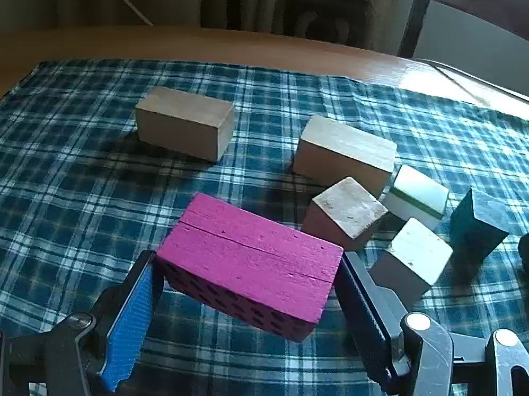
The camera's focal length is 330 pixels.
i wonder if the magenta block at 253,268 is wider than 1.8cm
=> yes
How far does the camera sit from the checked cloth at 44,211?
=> 17.0cm
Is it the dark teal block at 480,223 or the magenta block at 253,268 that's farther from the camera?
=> the dark teal block
